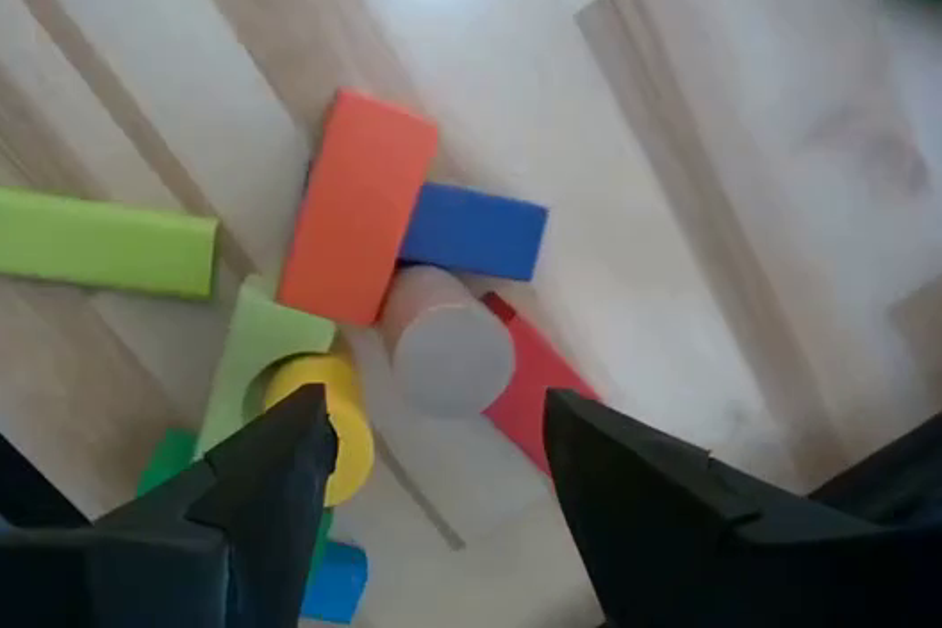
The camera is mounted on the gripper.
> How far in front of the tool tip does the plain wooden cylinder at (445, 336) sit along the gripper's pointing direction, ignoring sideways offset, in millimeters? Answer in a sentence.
The forward offset of the plain wooden cylinder at (445, 336) from the gripper's fingertips along the tool axis is 34 millimeters.
